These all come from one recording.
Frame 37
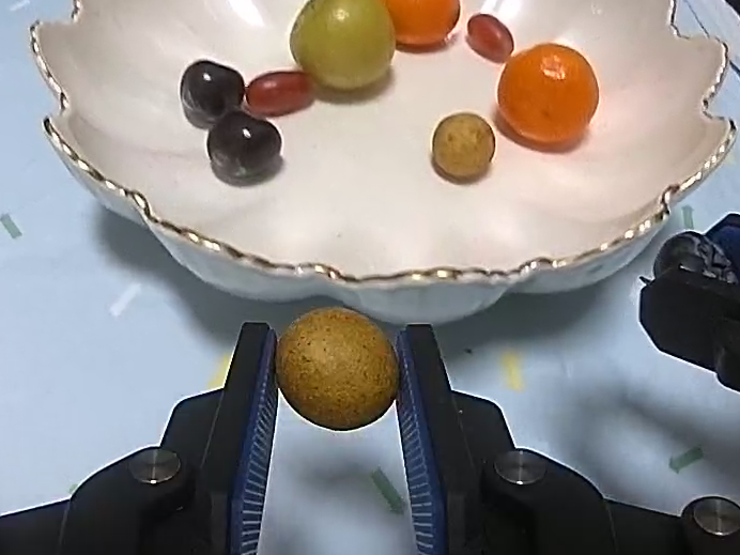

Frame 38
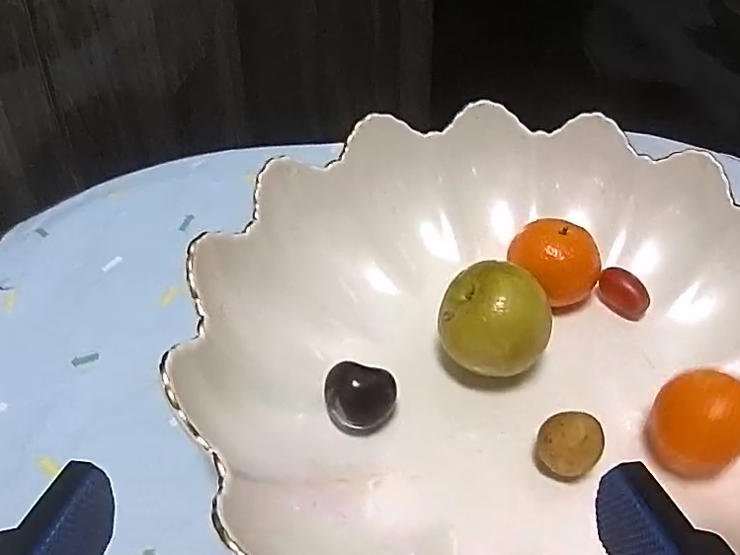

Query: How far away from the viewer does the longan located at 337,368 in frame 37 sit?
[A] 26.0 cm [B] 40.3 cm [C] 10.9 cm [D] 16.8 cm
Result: C
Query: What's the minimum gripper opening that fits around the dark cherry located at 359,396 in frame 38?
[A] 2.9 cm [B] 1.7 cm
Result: A
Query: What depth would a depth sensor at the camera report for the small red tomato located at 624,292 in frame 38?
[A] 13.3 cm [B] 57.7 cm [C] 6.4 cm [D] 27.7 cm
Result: D
